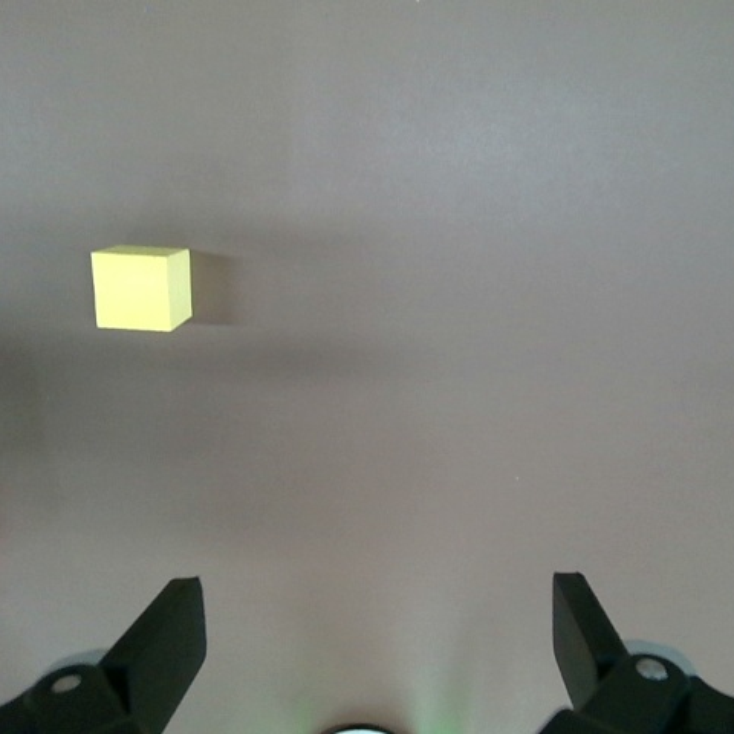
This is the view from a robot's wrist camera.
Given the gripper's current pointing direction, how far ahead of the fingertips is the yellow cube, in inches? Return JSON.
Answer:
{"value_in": 13.0}
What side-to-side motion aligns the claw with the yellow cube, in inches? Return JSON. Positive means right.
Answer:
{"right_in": -8.3}
